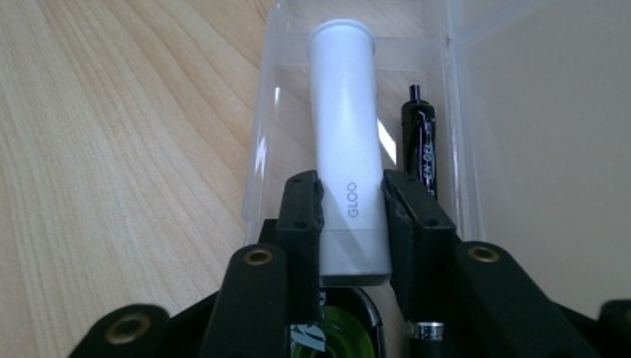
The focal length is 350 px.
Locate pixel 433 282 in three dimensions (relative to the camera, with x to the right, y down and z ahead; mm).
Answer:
(25, 21, 72)

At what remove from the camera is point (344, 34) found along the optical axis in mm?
94

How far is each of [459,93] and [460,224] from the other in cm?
5.8

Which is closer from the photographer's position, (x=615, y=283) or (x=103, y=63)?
(x=615, y=283)

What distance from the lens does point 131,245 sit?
0.429 ft

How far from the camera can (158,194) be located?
0.137m

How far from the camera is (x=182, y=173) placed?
0.139m

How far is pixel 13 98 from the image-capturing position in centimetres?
15.1

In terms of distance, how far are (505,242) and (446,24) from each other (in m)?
0.097

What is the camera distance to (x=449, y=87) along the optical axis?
5.85 inches

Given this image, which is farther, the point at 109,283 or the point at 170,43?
the point at 170,43

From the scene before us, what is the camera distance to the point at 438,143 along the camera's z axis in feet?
0.465

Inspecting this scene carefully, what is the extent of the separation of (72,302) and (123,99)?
82 mm

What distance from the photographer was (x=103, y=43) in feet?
0.524

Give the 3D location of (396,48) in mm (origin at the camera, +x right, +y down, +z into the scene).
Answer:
(36, -58, 154)

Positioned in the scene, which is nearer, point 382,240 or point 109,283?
point 382,240

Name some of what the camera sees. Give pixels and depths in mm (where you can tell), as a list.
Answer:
- black pen [419,147]: 127 mm
- clear plastic box [259,143]
- white glue stick [344,117]: 88 mm

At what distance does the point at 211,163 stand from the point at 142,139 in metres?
0.031
